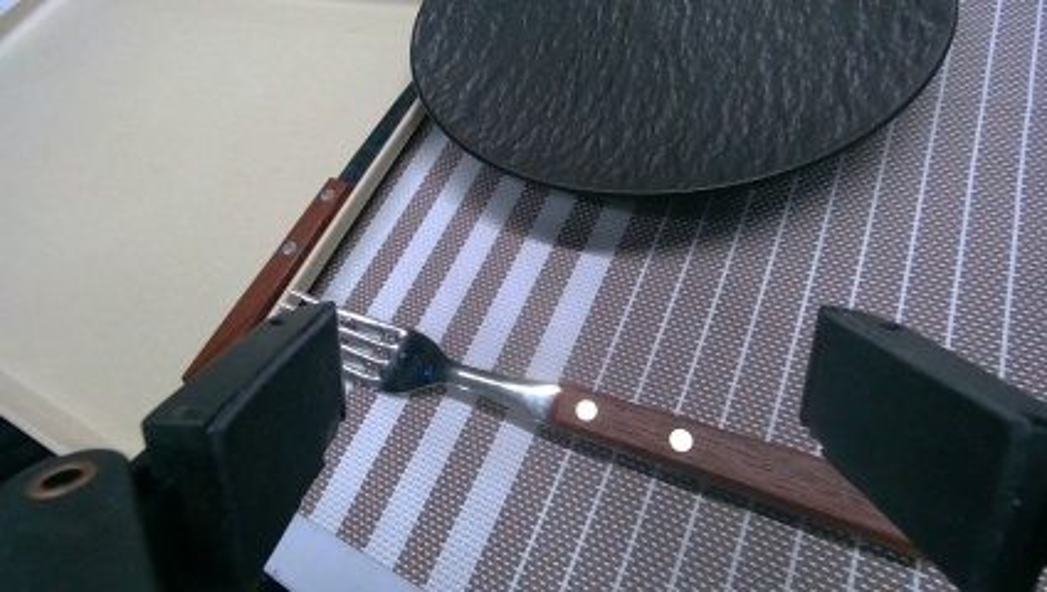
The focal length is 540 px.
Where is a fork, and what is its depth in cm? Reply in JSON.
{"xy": [393, 361], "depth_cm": 18.6}
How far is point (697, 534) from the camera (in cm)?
14.5
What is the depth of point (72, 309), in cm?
23.6
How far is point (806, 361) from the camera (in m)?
0.16
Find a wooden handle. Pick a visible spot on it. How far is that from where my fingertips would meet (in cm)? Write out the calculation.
Where the fingertips would meet: at (564, 336), depth ≈ 11.2 cm
Wooden handle: at (754, 467), depth ≈ 14.0 cm
Ahead = object depth - fingertip depth = 14.0 - 11.2 = 2.8 cm
Right of the fingertips ≈ 5.2 cm
Down from the fingertips ≈ 3.6 cm
Straight-line distance = √(ahead² + right² + down²) = √(2.8² + 5.2² + 3.6²) = 6.9 cm
